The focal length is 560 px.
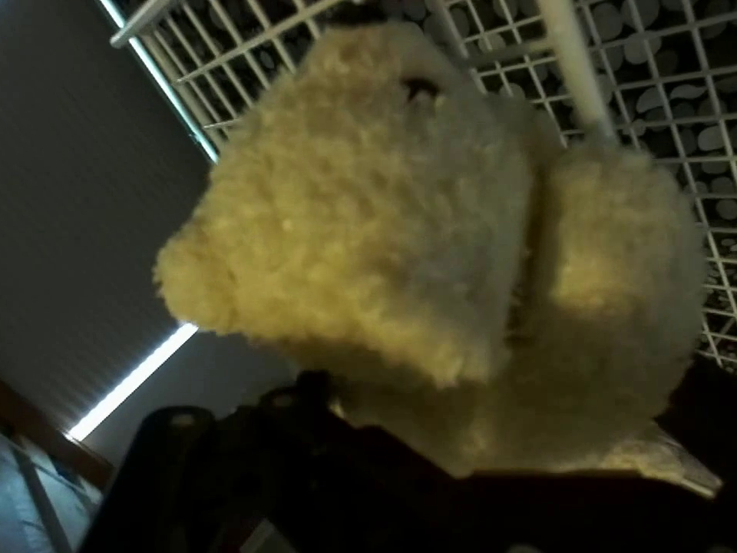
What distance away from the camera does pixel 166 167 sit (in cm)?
123.0

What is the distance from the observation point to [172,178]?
4.068 feet

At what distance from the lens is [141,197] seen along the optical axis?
47.11 inches

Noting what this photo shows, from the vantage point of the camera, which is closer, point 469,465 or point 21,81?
point 469,465

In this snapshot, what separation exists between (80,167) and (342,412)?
1150 millimetres

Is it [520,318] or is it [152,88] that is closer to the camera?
[520,318]

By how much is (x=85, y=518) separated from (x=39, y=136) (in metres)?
0.686

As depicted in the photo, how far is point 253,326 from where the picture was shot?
4.75 inches

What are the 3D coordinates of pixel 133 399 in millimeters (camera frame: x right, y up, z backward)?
(-501, -264, -1213)

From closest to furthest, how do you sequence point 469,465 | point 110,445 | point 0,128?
point 469,465 < point 0,128 < point 110,445

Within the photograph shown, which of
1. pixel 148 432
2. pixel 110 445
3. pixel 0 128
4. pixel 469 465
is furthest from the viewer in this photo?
pixel 110 445

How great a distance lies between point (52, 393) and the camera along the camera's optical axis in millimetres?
1102

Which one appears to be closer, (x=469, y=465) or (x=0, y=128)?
(x=469, y=465)

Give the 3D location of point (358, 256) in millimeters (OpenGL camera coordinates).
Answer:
(-2, 4, -110)

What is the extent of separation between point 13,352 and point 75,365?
0.368ft

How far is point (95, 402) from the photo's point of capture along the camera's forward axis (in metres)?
1.159

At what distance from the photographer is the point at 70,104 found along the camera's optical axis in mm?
1089

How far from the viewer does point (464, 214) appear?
0.112 meters

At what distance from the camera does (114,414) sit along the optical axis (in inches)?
46.73

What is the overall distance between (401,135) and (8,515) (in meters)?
0.826

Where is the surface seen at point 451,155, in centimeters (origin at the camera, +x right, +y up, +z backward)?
(1.6, 2.4, -11.1)

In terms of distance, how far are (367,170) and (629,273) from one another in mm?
57

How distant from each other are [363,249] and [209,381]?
131.5 centimetres
